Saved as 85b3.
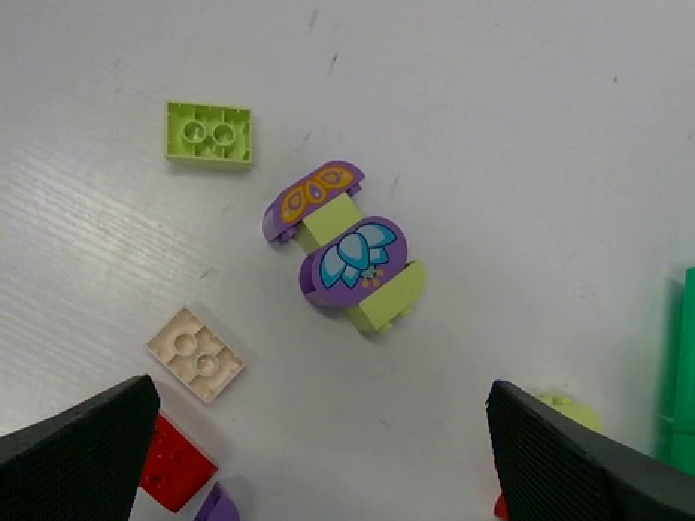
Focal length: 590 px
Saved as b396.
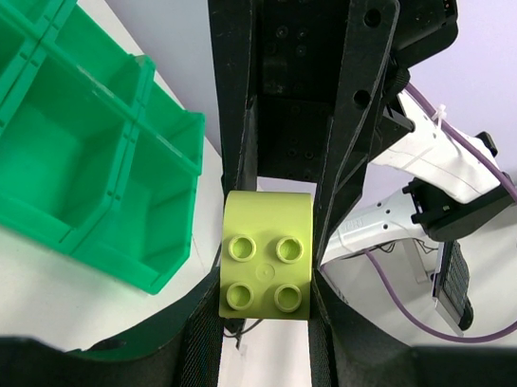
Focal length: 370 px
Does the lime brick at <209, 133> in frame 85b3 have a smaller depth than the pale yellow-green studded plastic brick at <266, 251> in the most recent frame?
no
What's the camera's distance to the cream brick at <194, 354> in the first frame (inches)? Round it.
approx. 13 inches
